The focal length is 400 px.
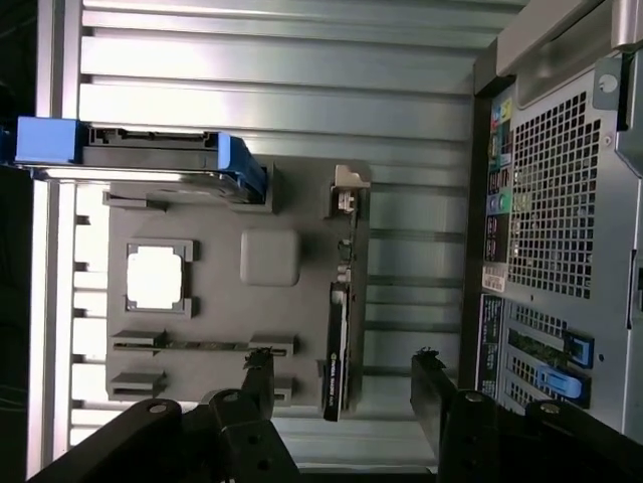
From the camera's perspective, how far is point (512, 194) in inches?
11.18

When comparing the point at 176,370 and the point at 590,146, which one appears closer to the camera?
the point at 590,146

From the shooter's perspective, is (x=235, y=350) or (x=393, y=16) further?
(x=393, y=16)

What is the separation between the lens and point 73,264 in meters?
0.339

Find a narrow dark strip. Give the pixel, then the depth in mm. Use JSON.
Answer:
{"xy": [338, 311], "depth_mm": 261}

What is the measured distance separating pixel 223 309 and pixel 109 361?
0.108 metres

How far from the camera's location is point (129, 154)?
18.2 centimetres

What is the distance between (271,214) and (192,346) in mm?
124

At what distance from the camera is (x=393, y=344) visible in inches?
13.55

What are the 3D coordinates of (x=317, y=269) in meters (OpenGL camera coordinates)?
(-0.002, -0.019, -0.336)

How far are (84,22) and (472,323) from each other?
16.39 inches

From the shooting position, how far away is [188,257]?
32.2 centimetres

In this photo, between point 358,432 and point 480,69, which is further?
point 358,432

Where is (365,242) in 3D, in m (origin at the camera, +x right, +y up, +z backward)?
(0.038, 0.004, -0.337)

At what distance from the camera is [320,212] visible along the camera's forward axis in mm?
334

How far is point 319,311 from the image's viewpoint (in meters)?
0.337

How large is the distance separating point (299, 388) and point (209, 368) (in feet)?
0.258

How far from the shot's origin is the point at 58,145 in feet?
0.579
